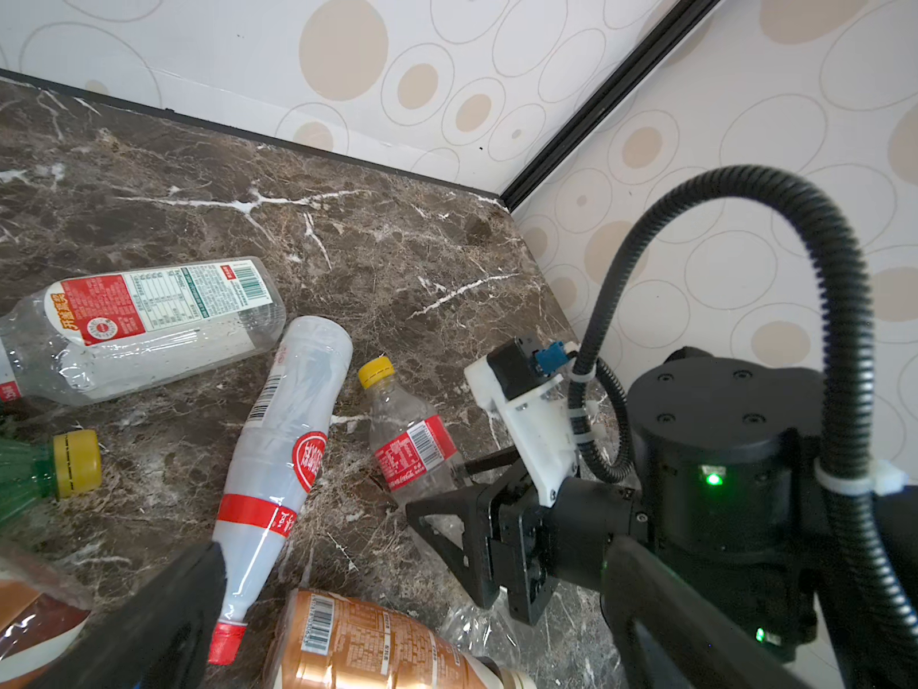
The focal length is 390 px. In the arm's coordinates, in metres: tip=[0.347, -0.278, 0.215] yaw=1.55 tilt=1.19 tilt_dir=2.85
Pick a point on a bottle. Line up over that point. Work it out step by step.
Bottle: at (108, 336)
Where the gripper would land: (235, 610)
Error right in the picture: about -0.103 m
Error up in the picture: about 0.111 m
Picture right, in the arm's axes = (cos(yaw), sin(yaw)) = (cos(1.55), sin(1.55)) = (0.021, 1.000)
Picture up, in the arm's axes = (-sin(yaw), cos(yaw)) = (-1.000, 0.021)
Move = error right * picture right + error up * picture up = -0.103 * (0.021, 1.000) + 0.111 * (-1.000, 0.021) = (-0.113, -0.101) m
New position = tip + move = (0.347, -0.278) + (-0.113, -0.101) = (0.234, -0.379) m
Distance to move = sqrt((-0.113)^2 + (-0.101)^2) = 0.152 m
Lined up already (within 0.02 m)? 0.152 >= 0.02, so no
